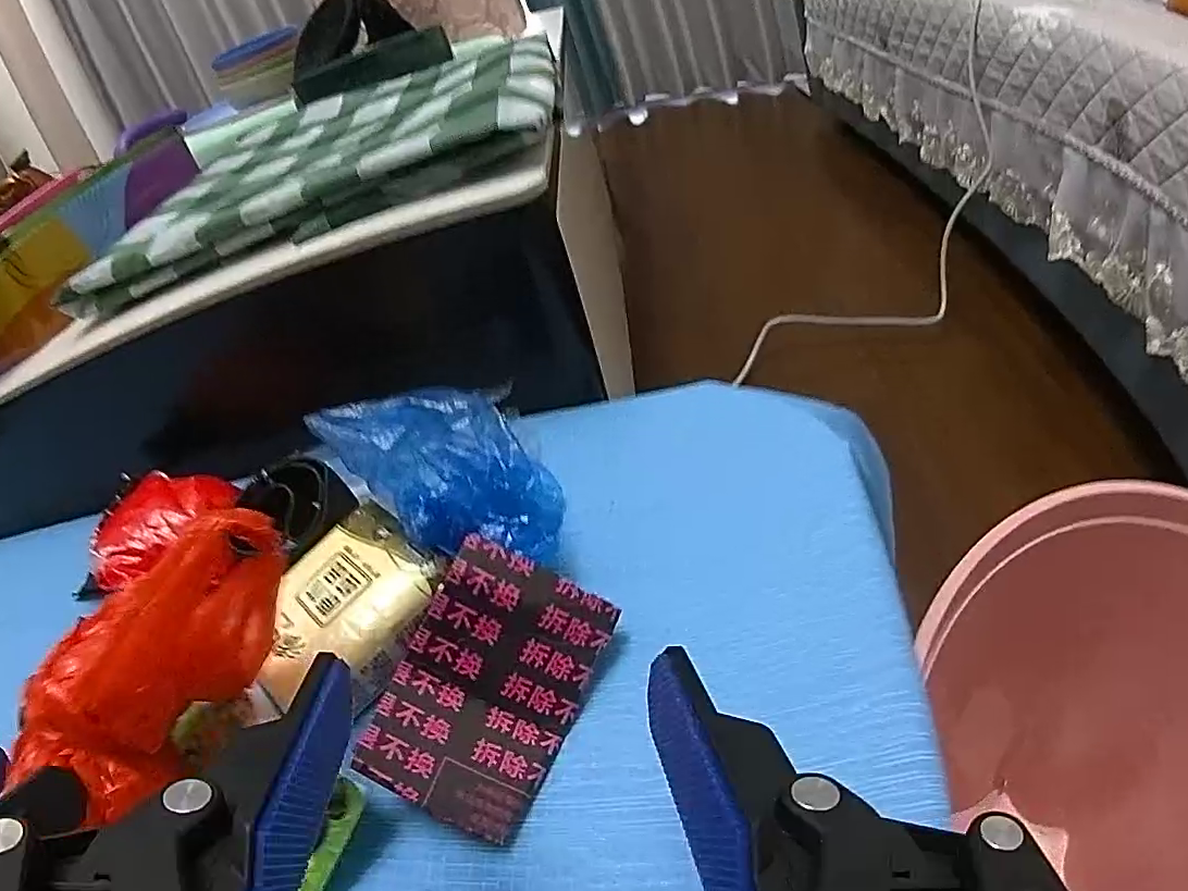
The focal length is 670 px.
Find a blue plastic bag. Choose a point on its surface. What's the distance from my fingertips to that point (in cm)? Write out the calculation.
Where the fingertips would meet: at (503, 690), depth ≈ 12.9 cm
Blue plastic bag: at (441, 456), depth ≈ 19.9 cm
Ahead = object depth − fingertip depth = 19.9 − 12.9 = 7.0 cm
Right of the fingertips ≈ -1.8 cm
Down from the fingertips ≈ -5.1 cm
Straight-line distance = √(ahead² + right² + down²) = √(7.0² + (-1.8)² + (-5.1)²) = 8.8 cm
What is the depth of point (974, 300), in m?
0.69
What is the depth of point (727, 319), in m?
0.82
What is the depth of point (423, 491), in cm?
20.0
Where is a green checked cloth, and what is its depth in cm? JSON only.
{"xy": [259, 200], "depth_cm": 24.8}
